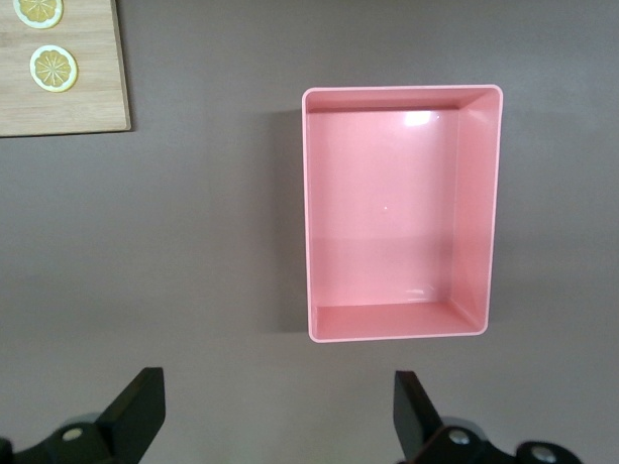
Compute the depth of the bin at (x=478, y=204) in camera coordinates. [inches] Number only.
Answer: 20.8
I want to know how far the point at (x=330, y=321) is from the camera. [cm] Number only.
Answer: 56.5
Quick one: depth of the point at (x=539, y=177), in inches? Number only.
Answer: 23.1
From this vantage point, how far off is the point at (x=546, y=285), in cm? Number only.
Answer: 62.1
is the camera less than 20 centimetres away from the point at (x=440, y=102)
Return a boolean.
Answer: false
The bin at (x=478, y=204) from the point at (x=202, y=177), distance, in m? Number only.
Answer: 0.389
